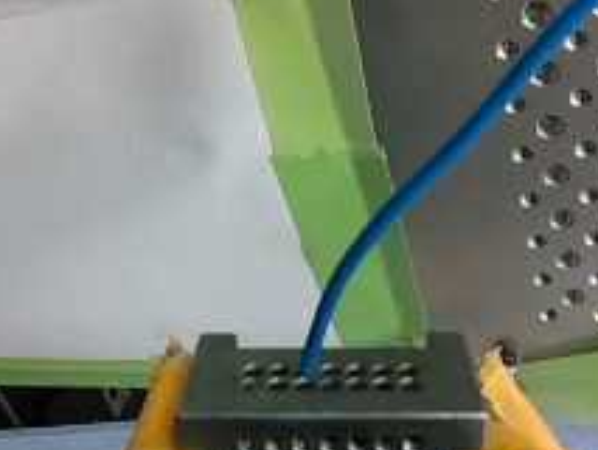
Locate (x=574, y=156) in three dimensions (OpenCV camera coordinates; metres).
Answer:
(0.093, -0.023, 0.286)

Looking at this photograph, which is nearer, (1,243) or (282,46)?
(282,46)

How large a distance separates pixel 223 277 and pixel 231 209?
0.04 metres

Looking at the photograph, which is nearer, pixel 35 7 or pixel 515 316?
pixel 35 7

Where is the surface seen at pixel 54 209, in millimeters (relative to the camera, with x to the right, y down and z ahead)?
(-110, -7, 384)

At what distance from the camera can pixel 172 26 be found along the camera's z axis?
29.5 centimetres

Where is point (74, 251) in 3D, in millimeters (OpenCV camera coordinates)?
(-106, 13, 400)

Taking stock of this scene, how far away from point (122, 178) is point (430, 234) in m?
0.13

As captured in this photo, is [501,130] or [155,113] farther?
[155,113]

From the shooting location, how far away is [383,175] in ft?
1.03

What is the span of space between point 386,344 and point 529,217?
0.10m

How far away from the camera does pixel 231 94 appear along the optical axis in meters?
0.31

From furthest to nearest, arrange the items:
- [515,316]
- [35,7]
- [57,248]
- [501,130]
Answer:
[57,248] > [515,316] > [35,7] > [501,130]

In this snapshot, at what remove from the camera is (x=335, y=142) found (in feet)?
1.01

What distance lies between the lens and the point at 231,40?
0.957 feet

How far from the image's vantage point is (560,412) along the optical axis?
370 mm

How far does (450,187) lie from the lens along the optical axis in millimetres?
308

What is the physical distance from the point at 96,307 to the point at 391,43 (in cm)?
22.2

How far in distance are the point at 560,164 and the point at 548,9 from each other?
58 mm

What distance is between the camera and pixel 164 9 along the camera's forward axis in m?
0.29

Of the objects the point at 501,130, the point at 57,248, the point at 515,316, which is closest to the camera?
the point at 501,130

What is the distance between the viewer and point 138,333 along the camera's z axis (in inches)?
16.88

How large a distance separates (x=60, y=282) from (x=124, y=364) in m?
0.06
